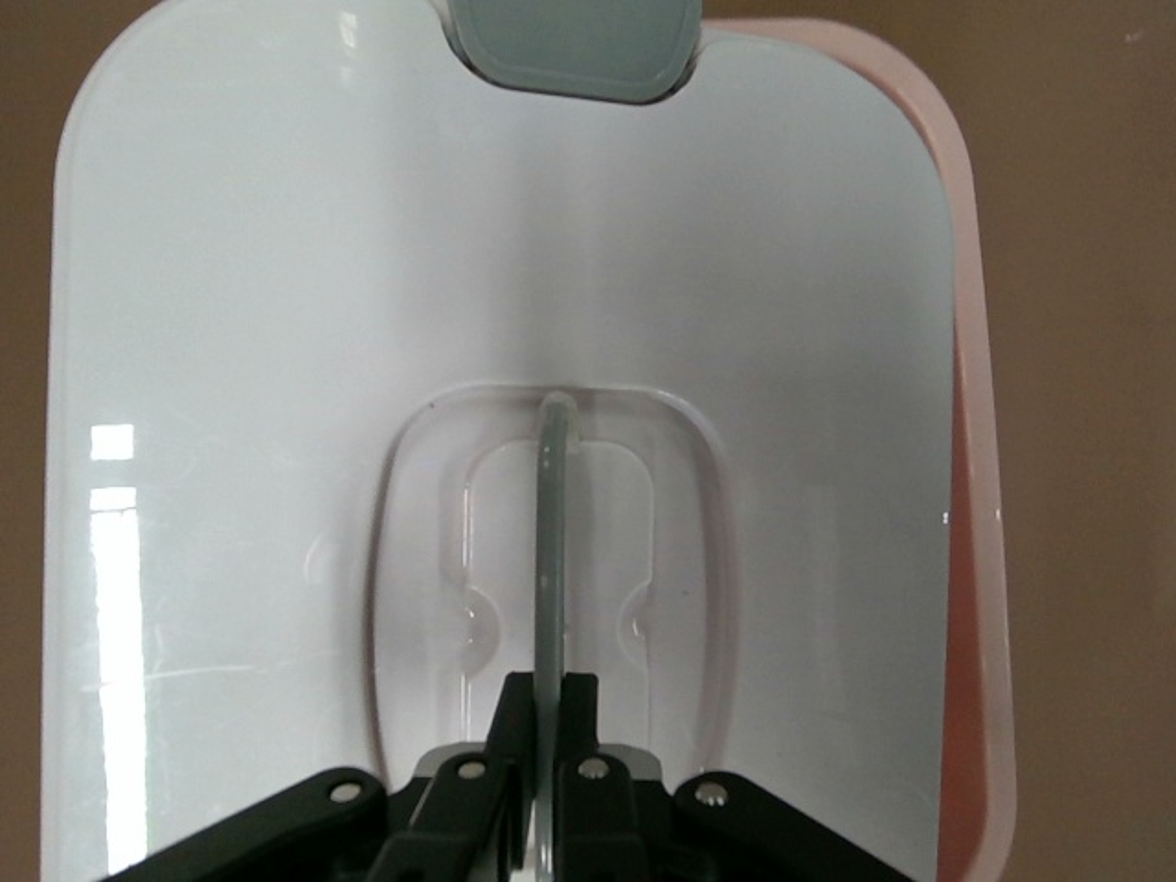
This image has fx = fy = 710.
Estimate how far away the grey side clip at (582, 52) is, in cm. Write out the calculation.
True span: about 6.4 cm
Edge pixels: (462, 52), (691, 52)
Span in the image = 691 - 462 = 229 px
Distance from the camera = focal length * true span / span in the image = 710 * 6.4 / 229 = 19.8 cm
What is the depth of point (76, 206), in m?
0.182
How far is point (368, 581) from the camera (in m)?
0.208
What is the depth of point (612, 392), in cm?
21.8
